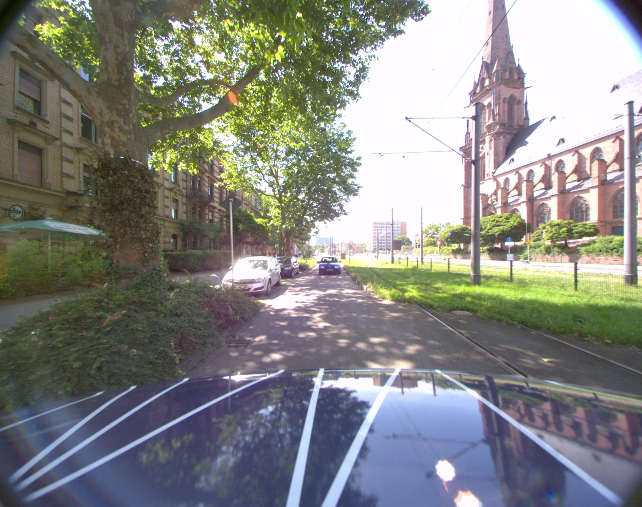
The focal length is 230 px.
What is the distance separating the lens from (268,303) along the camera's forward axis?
7852mm

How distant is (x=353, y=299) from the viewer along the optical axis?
826 centimetres

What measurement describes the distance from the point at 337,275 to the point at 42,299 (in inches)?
582

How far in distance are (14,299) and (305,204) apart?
18369 millimetres

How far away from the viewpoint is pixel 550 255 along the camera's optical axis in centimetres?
2991

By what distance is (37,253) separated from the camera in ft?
24.7

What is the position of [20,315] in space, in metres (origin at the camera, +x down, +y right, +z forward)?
(1.60, -8.18, 6.10)

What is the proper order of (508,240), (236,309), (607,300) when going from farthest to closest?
(508,240) → (607,300) → (236,309)

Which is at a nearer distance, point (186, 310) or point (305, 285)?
point (186, 310)

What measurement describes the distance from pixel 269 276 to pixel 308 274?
10437 millimetres

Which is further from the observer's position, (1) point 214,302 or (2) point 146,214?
(1) point 214,302

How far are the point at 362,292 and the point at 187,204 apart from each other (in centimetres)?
2423

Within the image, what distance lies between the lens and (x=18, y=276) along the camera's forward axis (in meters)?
7.02

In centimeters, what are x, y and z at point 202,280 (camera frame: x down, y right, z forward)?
(152, -738, 1393)

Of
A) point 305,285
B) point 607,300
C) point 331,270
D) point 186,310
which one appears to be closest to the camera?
point 186,310

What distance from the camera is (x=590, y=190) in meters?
35.5

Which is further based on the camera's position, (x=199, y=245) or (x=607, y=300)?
(x=199, y=245)

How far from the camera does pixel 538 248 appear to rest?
31715mm

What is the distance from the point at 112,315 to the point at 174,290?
191cm

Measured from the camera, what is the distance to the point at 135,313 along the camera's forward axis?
11.5ft

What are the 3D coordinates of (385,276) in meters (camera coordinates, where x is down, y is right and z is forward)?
(1.36, 4.22, 14.97)

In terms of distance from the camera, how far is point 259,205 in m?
50.5

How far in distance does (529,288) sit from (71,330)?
13556 mm
